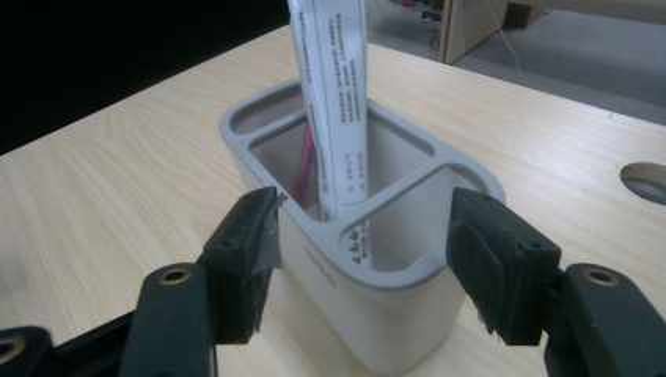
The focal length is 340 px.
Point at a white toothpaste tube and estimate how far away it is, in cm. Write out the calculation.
Location: (327, 19)
Endpoints: (306, 110), (365, 103)
Size in pixels = √((365 - 306)² + (110 - 103)²) = 59 px
Physical size ≈ 3.1 cm
Depth = focal length · physical size / size in pixels = 340 · 3.1 / 59 = 17.9 cm
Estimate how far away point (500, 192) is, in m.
0.12
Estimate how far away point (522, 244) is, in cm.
6.7
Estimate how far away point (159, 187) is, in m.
0.33
